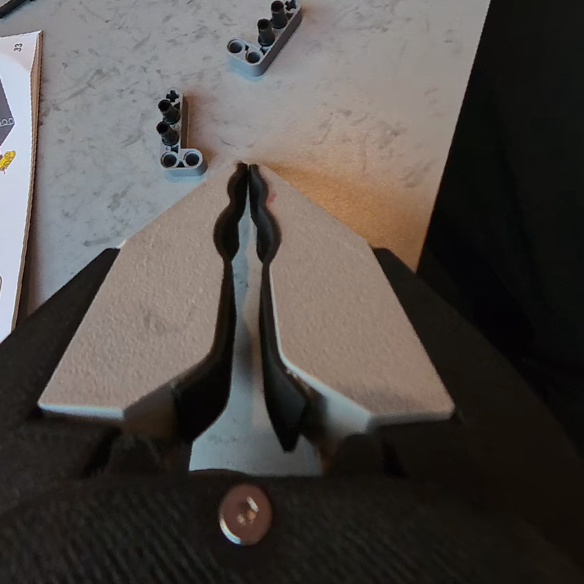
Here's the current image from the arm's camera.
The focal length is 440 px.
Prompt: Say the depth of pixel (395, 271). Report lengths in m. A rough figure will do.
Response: about 0.09 meters

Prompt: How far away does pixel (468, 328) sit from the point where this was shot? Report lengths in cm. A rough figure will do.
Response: about 8 centimeters

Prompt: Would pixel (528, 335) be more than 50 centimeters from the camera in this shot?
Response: no

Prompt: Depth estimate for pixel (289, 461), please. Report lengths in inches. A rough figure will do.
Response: about 6 inches

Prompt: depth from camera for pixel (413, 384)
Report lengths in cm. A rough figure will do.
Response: about 7 centimeters

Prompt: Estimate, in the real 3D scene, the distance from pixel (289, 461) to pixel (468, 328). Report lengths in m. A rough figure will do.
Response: about 0.08 meters

